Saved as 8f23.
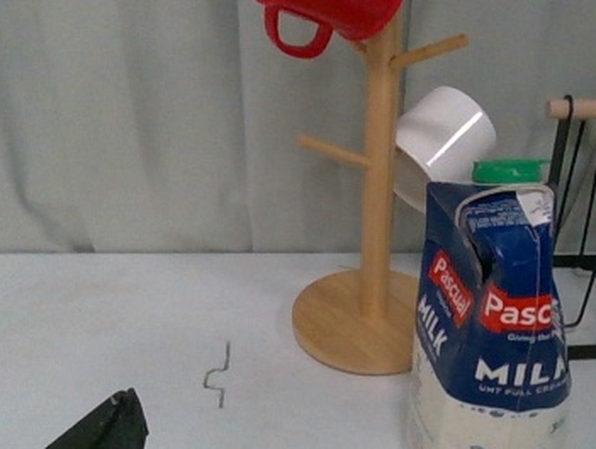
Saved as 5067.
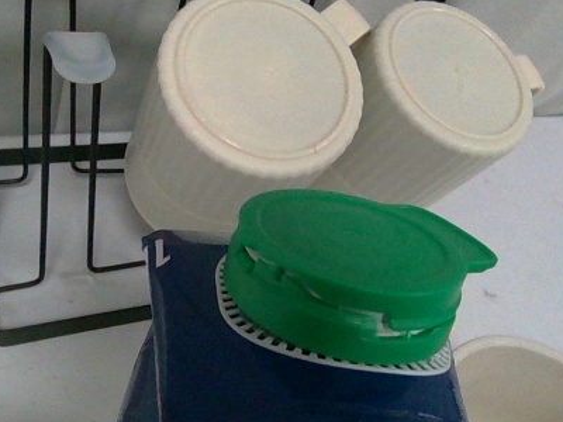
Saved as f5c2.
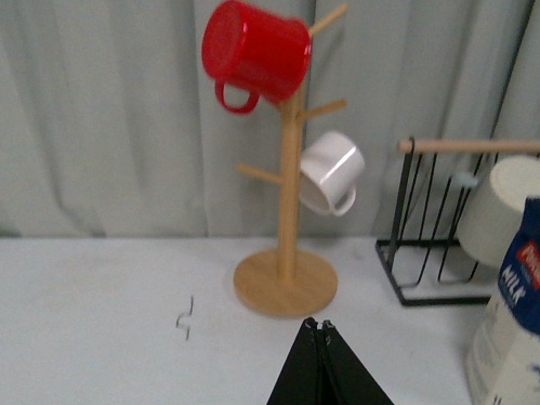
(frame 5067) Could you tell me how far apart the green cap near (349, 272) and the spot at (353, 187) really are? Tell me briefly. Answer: Somewhere around 0.183 meters.
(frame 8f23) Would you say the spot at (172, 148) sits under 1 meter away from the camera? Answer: yes
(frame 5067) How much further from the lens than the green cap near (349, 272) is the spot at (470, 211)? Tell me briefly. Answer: Depth difference is 0.370 meters.
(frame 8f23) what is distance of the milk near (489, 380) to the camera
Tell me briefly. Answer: Somewhere near 0.284 meters.
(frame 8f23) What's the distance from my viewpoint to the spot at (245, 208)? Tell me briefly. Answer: Maybe 0.589 meters.
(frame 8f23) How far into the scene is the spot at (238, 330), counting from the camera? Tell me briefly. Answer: Around 0.527 meters.
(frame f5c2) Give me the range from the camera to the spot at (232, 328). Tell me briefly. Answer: It's roughly 0.454 meters from the lens.
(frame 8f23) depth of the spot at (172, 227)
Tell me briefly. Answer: 0.604 meters from the camera.
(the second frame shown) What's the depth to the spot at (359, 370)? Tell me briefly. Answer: Somewhere near 0.066 meters.
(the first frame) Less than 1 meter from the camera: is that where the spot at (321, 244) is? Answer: yes
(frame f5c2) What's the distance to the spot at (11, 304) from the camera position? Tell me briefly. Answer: I'd say 0.483 meters.
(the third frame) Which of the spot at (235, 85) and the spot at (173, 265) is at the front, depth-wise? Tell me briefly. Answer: The spot at (235, 85) is closest.
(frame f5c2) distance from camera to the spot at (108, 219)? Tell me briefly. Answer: About 0.585 meters.
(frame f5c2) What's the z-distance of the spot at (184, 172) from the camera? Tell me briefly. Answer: It's about 0.545 meters away.
